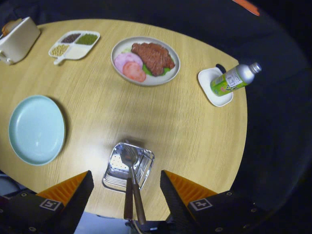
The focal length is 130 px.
Along the viewing direction, how far away is the small white dish at column 206, row 82 in cm? Answer in JSON.
=> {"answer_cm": 38.7}
Let me check the distance from the small white dish at column 206, row 82 to the spot at pixel column 220, row 188. Give it in cm. Answer in JSON.
=> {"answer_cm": 39.5}
Can you tell me which is farther away, the spot at pixel column 197, row 88 or the light blue plate at column 36, row 129? Answer in JSON.
=> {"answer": "spot at pixel column 197, row 88"}
How far is it from the spot at pixel column 69, row 165 over to the light blue plate at column 36, row 129 in cm? Answer in JSON.
=> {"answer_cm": 14.0}
If I drew a straight line from the bottle at column 235, row 79 to the counter at column 189, row 132, how long would it be in cm? Answer in JSON.
=> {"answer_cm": 20.6}
Is it the case that the bottle at column 235, row 79 lies farther from the camera than the spot at pixel column 220, row 188? Answer in JSON.
=> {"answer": false}
Is the counter at column 189, row 132 nearer the camera than the spot at pixel column 82, row 143 is? Answer in JSON.
=> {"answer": false}
